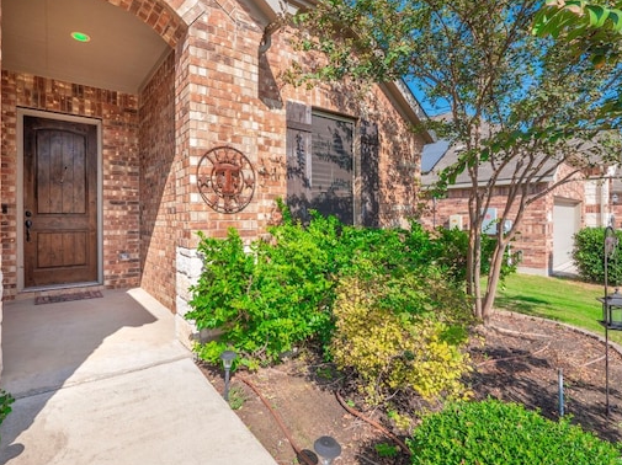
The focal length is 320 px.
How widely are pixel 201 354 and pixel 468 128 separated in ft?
13.3

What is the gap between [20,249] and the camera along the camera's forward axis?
4.63 metres

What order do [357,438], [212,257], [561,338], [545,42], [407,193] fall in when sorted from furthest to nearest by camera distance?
[407,193] > [561,338] > [545,42] > [212,257] > [357,438]

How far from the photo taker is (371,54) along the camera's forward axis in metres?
3.82

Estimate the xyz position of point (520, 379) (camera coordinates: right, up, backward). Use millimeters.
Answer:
(2087, -1475, -3455)

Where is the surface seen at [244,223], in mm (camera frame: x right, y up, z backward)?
(-778, 111, -3649)

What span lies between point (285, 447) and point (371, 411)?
83cm

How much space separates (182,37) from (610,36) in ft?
11.4

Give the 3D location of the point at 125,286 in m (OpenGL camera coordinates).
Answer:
(-3.32, -0.94, -5.54)

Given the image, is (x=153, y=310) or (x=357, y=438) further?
(x=153, y=310)

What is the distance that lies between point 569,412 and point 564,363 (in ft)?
3.66

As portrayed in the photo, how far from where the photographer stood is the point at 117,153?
5.41m

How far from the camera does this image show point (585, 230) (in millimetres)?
9424

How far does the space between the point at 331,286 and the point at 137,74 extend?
458 centimetres

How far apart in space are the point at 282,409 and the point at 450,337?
4.78 ft

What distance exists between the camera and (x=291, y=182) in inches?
180

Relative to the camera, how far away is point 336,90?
5.21 meters

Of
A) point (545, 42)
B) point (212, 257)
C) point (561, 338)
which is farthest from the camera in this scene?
point (561, 338)

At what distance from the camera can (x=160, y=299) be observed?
15.7ft

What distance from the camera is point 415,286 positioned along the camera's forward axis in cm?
294

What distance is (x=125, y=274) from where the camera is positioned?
18.2 ft

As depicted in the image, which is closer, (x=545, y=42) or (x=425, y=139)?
(x=545, y=42)
